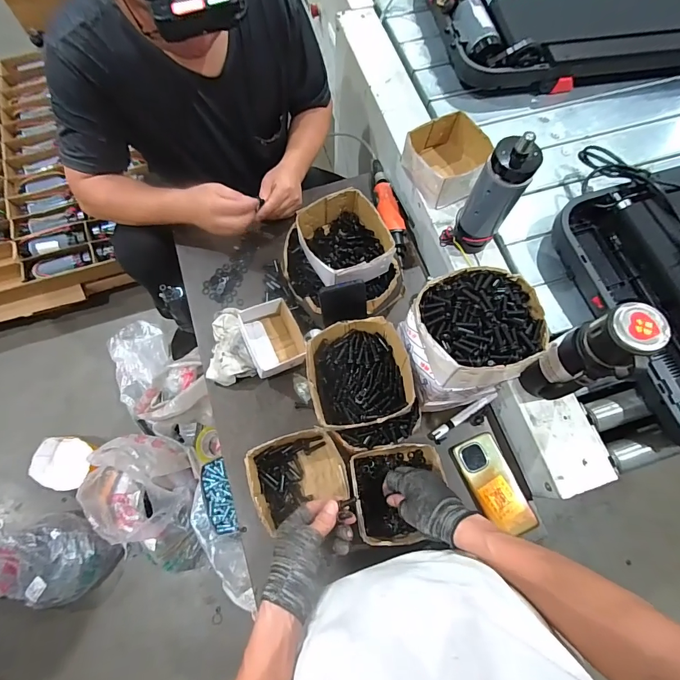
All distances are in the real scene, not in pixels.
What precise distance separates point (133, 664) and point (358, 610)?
1134 mm

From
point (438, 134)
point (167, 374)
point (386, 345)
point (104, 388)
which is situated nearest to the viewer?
point (386, 345)

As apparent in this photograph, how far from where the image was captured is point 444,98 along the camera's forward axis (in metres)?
0.867

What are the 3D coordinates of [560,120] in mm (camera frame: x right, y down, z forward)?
(488, -487, 854)

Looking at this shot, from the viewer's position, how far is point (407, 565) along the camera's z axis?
1.518 feet

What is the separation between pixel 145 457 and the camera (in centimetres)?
105.5

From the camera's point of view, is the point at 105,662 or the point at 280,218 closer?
the point at 280,218

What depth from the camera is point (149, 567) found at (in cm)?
116.3

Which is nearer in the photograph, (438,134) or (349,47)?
(438,134)

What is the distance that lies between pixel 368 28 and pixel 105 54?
62.0 centimetres

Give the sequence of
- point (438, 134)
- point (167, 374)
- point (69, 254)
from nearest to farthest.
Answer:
point (438, 134), point (167, 374), point (69, 254)

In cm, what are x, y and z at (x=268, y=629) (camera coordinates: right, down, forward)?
(-7.7, 30.9, 40.8)

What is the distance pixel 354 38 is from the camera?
93.4cm

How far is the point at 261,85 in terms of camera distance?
783 millimetres

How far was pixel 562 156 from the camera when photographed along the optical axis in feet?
2.648

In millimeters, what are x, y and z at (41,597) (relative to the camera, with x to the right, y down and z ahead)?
(-819, 706, 1046)

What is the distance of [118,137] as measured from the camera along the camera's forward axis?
760mm

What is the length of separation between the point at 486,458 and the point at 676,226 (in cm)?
50.9

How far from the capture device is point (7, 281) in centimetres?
131.6

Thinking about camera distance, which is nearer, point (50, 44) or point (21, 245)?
point (50, 44)

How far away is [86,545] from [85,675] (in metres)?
0.360

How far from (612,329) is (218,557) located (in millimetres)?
927

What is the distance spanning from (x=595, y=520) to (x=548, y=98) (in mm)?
1261
